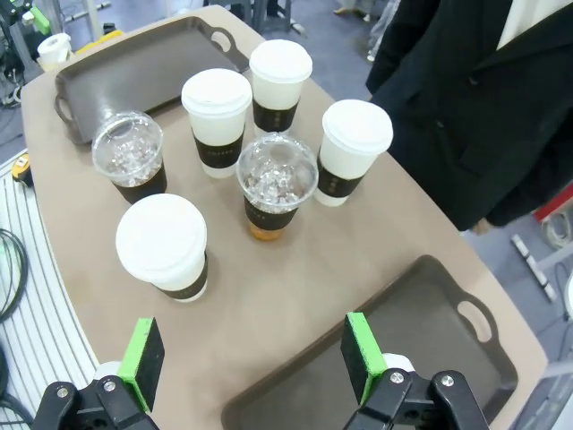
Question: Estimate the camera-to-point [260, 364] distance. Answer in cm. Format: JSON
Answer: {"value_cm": 39.7}

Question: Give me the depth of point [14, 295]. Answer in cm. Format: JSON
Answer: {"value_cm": 48.9}

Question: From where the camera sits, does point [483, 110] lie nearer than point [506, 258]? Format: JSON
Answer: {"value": true}

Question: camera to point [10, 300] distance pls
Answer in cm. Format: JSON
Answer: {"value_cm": 48.6}

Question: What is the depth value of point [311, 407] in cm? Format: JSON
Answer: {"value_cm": 37.4}

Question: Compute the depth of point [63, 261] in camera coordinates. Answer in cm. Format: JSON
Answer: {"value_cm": 41.6}

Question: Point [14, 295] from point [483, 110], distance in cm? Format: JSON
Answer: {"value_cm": 95.0}

